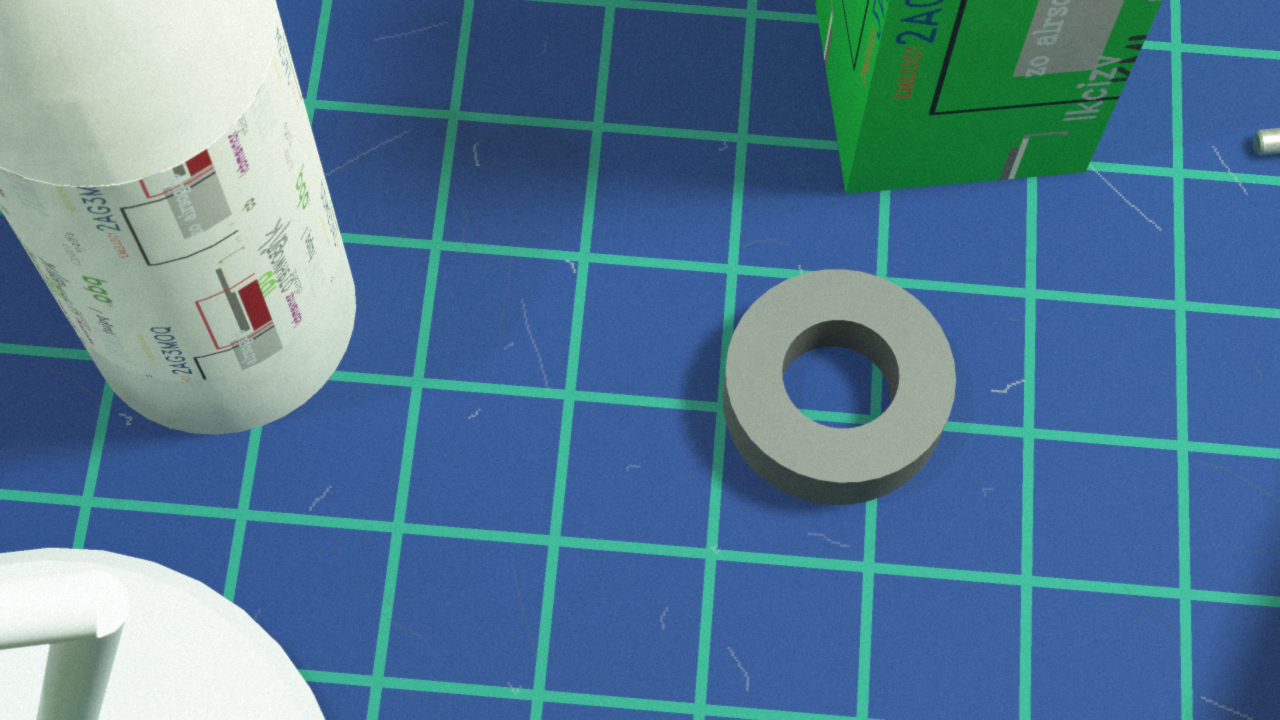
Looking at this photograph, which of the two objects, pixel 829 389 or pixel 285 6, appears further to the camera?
pixel 285 6

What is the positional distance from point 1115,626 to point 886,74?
160 millimetres

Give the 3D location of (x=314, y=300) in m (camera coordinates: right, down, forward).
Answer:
(-0.085, -0.016, 0.541)

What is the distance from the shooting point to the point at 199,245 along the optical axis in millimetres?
474

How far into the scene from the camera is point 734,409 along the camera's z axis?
0.561 meters

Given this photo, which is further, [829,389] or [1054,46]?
[829,389]

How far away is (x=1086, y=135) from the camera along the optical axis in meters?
0.588

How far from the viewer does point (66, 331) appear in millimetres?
588

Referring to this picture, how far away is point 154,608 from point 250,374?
0.215 ft

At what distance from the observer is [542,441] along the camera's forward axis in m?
0.577

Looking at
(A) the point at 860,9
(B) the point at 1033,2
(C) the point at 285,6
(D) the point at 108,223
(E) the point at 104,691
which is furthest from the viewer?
(C) the point at 285,6

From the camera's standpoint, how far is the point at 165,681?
20.93 inches

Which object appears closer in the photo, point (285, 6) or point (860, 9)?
point (860, 9)

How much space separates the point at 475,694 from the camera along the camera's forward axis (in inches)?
21.63

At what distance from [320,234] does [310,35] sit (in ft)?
0.393

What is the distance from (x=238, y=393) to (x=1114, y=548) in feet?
0.790

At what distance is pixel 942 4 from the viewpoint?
20.25 inches

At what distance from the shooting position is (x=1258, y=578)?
0.564m

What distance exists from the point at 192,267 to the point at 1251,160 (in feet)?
1.036

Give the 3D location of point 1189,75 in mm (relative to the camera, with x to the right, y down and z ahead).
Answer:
(165, -86, 624)

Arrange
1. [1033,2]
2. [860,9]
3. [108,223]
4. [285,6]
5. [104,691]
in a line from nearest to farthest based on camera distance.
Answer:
[104,691], [108,223], [1033,2], [860,9], [285,6]

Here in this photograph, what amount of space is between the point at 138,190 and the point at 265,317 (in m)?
0.085

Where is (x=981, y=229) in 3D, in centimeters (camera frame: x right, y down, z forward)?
(9.9, -3.8, 60.3)
